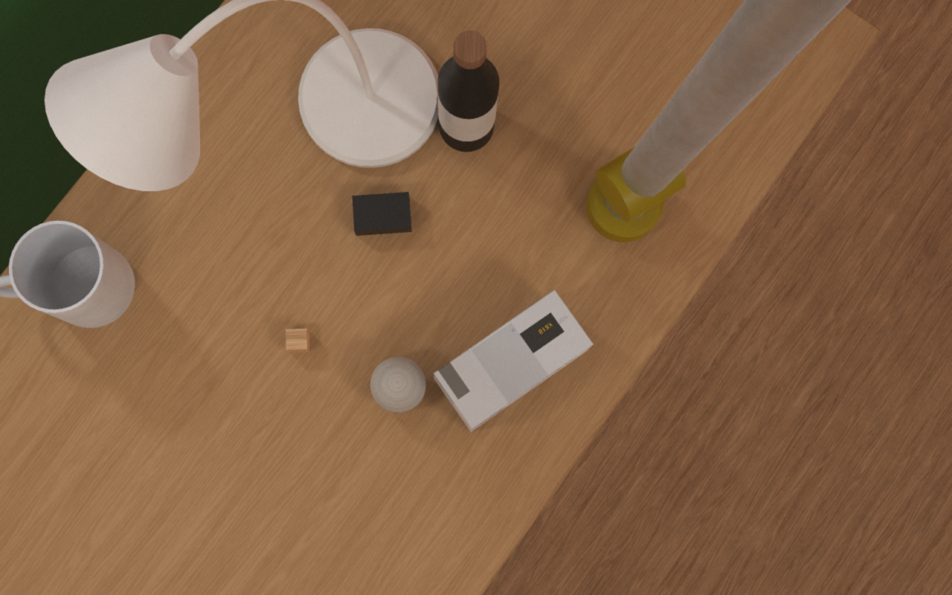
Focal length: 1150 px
In camera coordinates, the surface at (642, 183) has a depth of one hundred five centimetres.
The ball seen at (398, 384) sits one hundred fifteen centimetres from the camera.
For the surface at (5, 248) versus the cube seen at (297, 340), closer to the camera is the cube seen at (297, 340).
The camera is separated from the box seen at (512, 360) by one hundred fourteen centimetres.
The real-world distance between the box seen at (512, 360) and the cube seen at (297, 340) is approximately twenty-three centimetres.
The direct distance between the surface at (5, 248) and the ball seen at (398, 384) works out to ninety-six centimetres.
The surface at (114, 311) lies at a distance from the mug seen at (69, 275) of about seven centimetres.
